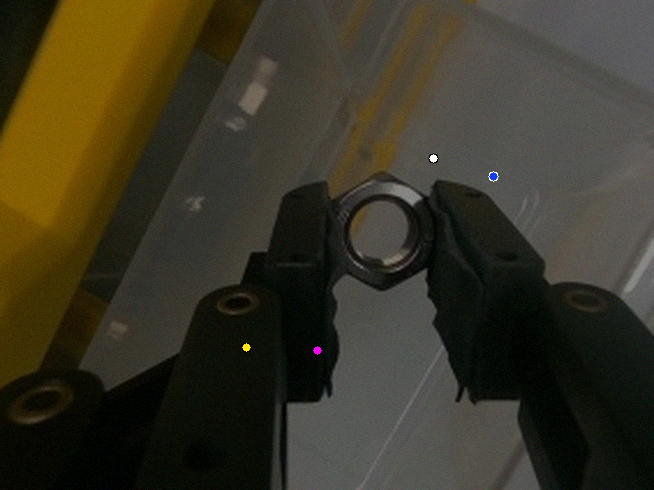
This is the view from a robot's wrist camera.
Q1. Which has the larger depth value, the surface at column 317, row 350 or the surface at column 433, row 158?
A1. surface at column 433, row 158

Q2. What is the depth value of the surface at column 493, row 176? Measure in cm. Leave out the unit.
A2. 35.8

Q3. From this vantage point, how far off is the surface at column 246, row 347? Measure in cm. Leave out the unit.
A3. 6.9

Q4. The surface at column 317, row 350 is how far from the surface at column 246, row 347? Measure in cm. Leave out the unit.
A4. 2.1

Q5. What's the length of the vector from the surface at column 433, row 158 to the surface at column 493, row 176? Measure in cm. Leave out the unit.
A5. 4.5

